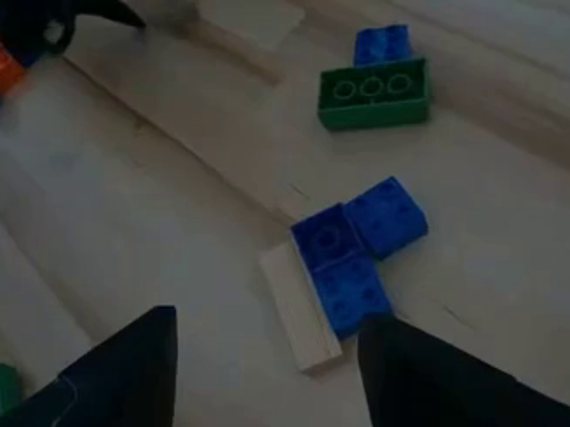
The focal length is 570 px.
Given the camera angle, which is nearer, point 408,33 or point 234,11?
point 408,33

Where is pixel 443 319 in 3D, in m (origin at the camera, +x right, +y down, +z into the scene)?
(0.080, 0.054, 0.297)

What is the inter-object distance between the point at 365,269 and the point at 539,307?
84 millimetres

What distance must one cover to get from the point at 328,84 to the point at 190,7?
0.574ft

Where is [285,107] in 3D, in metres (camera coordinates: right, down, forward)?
(-0.001, -0.072, 0.392)

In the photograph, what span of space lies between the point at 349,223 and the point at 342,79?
0.334ft

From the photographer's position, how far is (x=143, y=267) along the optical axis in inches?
14.50

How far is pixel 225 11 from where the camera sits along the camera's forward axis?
0.45 m

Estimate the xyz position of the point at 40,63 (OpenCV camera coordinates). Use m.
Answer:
(-0.225, -0.138, 0.504)

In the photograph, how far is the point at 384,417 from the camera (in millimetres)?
95

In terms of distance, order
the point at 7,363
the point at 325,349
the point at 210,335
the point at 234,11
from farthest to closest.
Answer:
the point at 234,11 > the point at 7,363 > the point at 210,335 > the point at 325,349

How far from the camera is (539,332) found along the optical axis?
282 mm

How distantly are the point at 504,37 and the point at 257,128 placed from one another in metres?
0.16

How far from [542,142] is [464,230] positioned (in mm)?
65

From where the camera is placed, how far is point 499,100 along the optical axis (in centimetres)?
34.4

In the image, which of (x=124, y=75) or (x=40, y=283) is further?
(x=124, y=75)

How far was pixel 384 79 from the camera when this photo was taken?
14.07 inches

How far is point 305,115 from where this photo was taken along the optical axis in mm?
382

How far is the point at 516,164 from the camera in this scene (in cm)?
32.3

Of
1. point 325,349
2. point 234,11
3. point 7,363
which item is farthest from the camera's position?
point 234,11

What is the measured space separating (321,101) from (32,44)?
0.23 meters

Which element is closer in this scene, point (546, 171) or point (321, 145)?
point (546, 171)

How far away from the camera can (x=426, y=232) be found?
0.32 m
